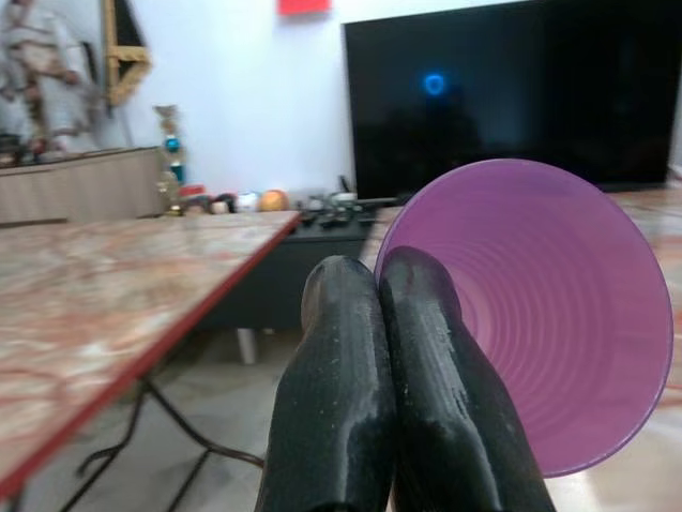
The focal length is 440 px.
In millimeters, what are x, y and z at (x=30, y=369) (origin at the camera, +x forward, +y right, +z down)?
(431, -308, 112)

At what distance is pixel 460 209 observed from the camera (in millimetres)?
132

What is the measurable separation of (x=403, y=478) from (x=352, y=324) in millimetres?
23

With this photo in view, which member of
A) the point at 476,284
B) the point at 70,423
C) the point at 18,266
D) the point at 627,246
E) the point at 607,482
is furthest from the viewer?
the point at 18,266

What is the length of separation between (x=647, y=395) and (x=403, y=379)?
7.5 cm

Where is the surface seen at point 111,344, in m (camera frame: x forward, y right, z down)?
(0.465, -0.246, 0.095)

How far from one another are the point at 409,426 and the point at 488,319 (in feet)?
0.340

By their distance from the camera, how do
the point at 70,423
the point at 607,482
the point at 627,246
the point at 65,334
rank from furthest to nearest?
1. the point at 65,334
2. the point at 70,423
3. the point at 607,482
4. the point at 627,246

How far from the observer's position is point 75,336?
49.4 centimetres

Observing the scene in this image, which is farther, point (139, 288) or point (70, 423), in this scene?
point (139, 288)

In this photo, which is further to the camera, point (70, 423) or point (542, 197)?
point (70, 423)

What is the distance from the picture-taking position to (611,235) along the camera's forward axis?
116 millimetres

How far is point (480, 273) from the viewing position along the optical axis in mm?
152

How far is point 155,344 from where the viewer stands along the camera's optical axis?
463 millimetres

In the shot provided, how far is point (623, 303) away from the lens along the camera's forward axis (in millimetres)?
117

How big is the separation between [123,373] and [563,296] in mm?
403

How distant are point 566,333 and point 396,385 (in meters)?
0.090

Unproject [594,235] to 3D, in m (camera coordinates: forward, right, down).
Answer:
(0.120, 0.070, -0.006)

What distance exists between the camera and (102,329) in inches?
19.95

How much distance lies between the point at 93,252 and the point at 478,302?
0.917 m

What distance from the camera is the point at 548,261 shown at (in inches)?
5.33

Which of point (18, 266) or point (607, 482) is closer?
point (607, 482)

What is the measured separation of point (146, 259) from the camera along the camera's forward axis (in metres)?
0.801
